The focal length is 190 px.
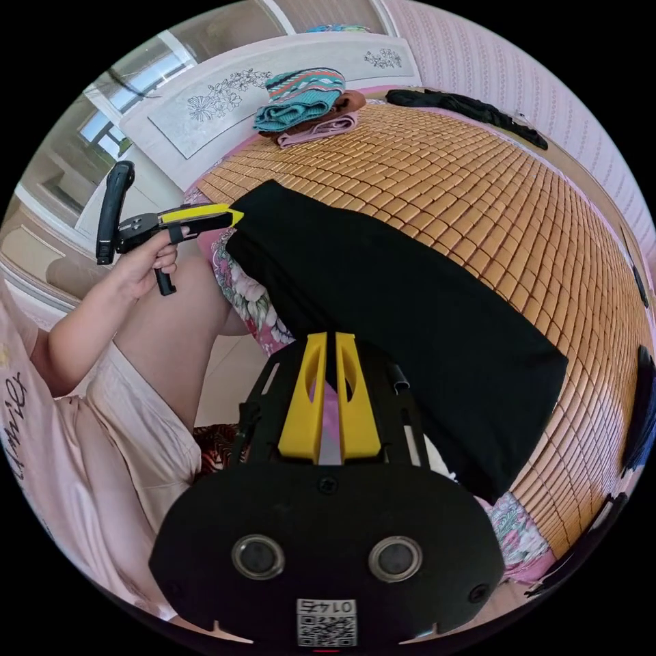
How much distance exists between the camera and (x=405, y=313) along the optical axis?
19.1 cm

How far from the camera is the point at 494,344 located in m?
0.157

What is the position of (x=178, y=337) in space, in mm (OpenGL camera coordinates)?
(-267, -5, -275)

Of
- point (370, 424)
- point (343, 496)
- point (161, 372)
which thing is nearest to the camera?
point (343, 496)

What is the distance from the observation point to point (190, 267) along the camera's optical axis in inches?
12.67

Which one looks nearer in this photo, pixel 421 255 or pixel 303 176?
pixel 421 255

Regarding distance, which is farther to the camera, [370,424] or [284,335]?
[284,335]

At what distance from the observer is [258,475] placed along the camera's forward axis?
45mm

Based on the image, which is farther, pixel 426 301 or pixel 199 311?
pixel 199 311

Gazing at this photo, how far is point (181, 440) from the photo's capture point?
22.8cm

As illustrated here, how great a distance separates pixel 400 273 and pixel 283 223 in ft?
0.650

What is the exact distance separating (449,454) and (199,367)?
42.4 cm

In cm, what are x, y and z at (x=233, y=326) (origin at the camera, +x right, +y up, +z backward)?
(-25.8, 2.2, -47.6)

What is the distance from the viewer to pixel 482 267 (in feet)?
0.641

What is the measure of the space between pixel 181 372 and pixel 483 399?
437mm

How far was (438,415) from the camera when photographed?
0.162 m

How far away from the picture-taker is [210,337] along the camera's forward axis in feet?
1.164

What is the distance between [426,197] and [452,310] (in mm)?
213

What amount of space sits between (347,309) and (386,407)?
15.0 centimetres

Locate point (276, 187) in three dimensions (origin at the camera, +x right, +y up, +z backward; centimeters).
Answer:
(-10.8, 30.1, -31.3)

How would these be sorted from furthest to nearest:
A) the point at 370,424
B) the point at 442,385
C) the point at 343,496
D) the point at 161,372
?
the point at 161,372, the point at 442,385, the point at 370,424, the point at 343,496

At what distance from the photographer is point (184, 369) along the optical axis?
281 mm

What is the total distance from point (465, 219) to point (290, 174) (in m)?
0.376
